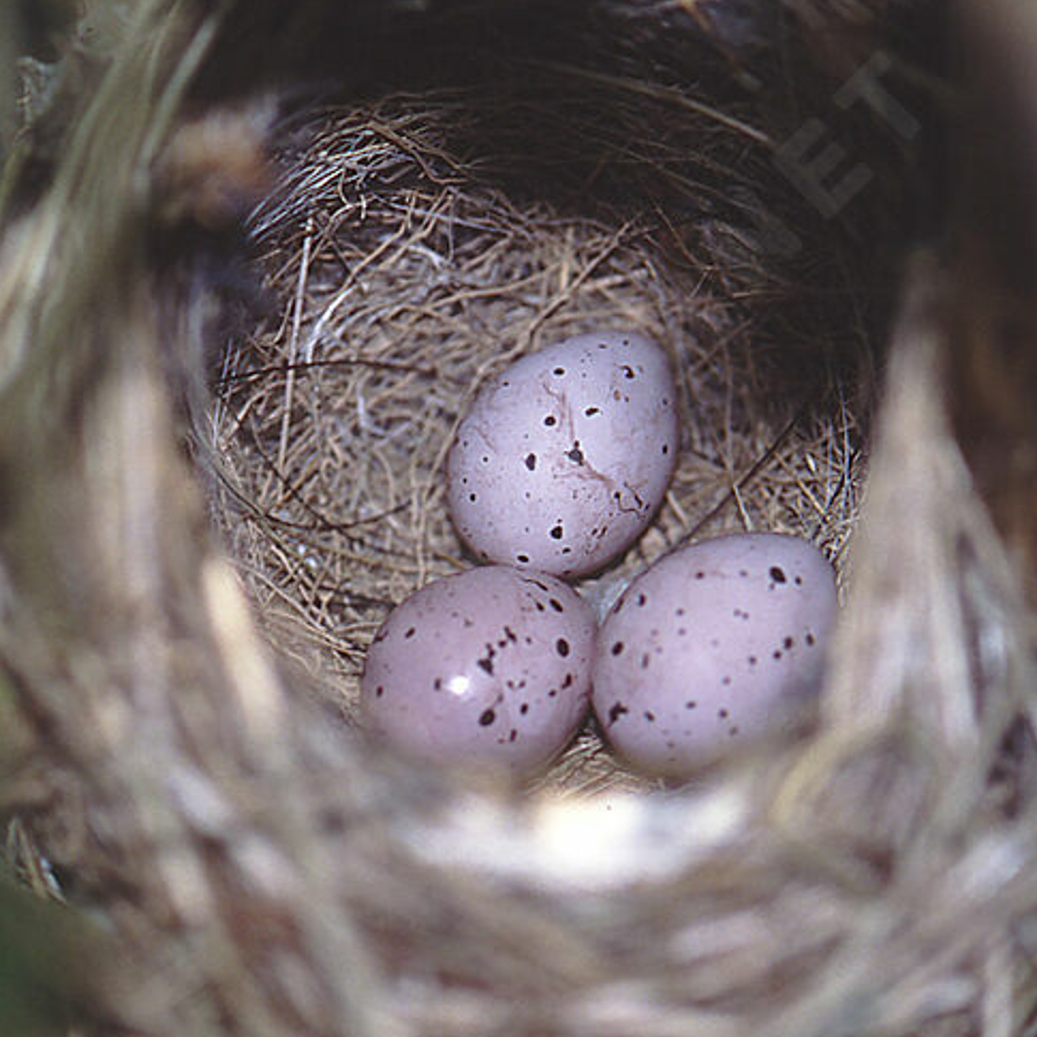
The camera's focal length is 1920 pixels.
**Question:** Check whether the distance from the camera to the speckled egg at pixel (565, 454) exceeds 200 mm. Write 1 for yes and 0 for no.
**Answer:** 0

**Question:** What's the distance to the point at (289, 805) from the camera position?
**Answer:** 86 mm, roughly.

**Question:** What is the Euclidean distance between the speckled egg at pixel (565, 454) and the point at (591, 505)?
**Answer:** I get 4 mm.

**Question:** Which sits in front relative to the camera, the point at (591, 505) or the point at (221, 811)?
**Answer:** I'd say the point at (221, 811).

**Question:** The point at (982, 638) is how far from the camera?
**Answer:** Somewhere near 88 mm.

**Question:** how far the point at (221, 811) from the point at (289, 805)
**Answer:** Around 3 mm, point to point.

